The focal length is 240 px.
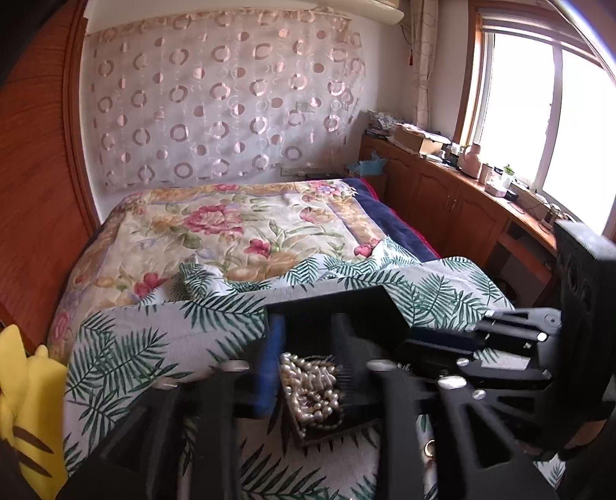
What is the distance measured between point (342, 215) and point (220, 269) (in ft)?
2.03

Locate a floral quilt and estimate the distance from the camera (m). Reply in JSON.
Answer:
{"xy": [230, 230], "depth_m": 0.897}

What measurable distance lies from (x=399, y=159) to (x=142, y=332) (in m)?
1.88

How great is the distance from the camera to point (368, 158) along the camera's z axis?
6.401 feet

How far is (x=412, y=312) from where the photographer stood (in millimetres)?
290

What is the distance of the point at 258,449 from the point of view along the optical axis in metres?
0.15

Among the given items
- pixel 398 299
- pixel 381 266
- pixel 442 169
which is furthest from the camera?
pixel 442 169

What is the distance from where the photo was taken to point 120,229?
0.76m

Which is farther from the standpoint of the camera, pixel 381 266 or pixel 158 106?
pixel 158 106

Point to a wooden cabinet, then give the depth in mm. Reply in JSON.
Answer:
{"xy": [462, 200], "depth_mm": 1178}

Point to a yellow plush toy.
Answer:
(27,407)

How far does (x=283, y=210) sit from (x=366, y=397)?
1050 millimetres

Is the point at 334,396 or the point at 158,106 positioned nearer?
the point at 334,396

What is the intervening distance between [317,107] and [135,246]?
1.70 m

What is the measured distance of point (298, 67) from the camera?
1395 millimetres

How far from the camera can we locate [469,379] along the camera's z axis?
100 mm

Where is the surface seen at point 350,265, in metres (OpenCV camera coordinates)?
(0.128, 0.010, 0.707)

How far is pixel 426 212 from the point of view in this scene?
1.49 meters

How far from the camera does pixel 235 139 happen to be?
5.390 ft

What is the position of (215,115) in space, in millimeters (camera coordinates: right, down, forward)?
(-701, -1116, 1462)
